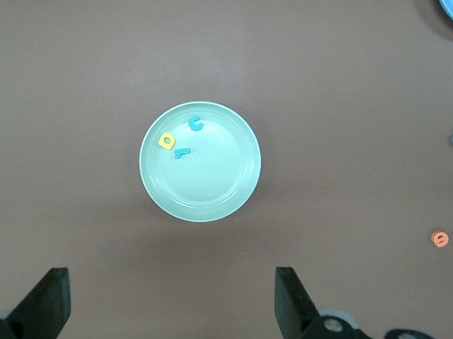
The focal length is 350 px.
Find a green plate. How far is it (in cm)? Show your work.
Pixel: (202, 184)
Opposite edges: (140, 161), (260, 161)
Apparent size = 260 - 140 = 120 px
Physical size ≈ 19.6 cm
Depth = focal length * physical size / apparent size = 350 * 19.6 / 120 = 57.2 cm
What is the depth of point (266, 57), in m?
0.58
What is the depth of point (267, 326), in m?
0.61
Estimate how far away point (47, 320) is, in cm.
12.7
